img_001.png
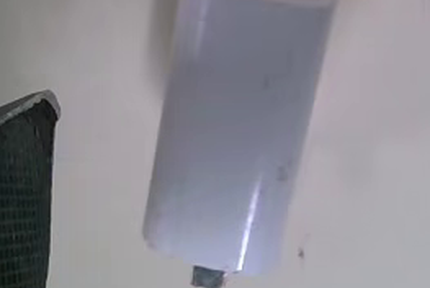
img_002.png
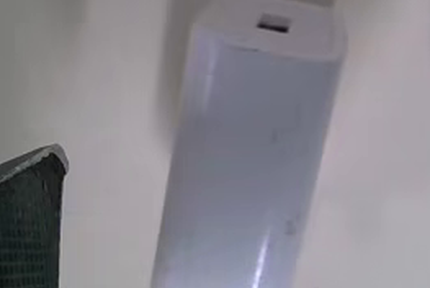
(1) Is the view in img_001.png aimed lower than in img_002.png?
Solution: Yes
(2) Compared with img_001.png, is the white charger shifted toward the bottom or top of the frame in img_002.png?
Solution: Bottom
